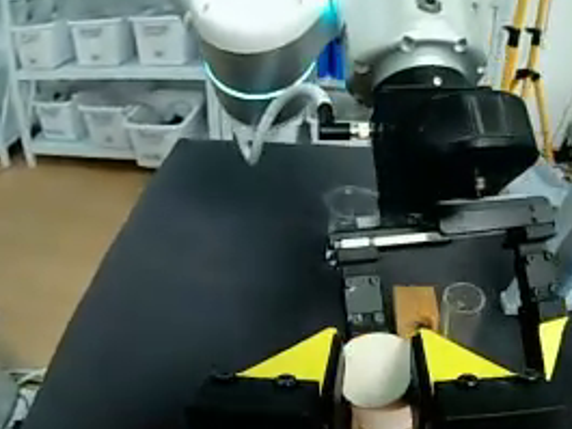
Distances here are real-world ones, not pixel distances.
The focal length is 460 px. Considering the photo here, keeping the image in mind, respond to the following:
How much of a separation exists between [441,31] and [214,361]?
34.9cm

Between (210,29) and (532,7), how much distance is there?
89.16 inches

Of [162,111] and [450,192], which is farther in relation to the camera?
[162,111]

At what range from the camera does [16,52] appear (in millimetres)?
1965

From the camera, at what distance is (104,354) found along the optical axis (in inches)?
16.68

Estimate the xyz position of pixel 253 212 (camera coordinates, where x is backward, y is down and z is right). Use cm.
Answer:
(-62.9, -0.3, -4.5)

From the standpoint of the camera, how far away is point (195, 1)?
29.7 centimetres

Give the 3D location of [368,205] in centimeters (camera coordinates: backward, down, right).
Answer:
(-50.3, -1.0, 9.1)

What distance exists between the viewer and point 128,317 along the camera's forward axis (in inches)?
18.34

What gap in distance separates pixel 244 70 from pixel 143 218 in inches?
13.76

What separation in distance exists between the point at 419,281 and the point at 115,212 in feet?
5.65

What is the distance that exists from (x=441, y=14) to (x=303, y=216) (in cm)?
40.1

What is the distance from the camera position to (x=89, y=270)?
5.386ft

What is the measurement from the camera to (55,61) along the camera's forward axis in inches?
77.12

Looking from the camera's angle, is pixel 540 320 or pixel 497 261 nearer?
pixel 540 320

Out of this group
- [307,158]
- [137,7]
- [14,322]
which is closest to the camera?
[307,158]

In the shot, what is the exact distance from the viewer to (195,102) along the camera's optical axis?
212.1cm

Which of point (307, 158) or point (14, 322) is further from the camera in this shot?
point (14, 322)

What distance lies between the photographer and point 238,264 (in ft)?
1.78

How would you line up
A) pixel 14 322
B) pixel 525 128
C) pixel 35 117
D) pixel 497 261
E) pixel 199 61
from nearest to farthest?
pixel 525 128 < pixel 497 261 < pixel 14 322 < pixel 199 61 < pixel 35 117

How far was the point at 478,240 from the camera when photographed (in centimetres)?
56.4

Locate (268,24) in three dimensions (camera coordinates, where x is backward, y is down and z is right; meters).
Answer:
(-0.293, -0.128, -0.015)

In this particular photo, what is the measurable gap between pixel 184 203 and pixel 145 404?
1.072 ft
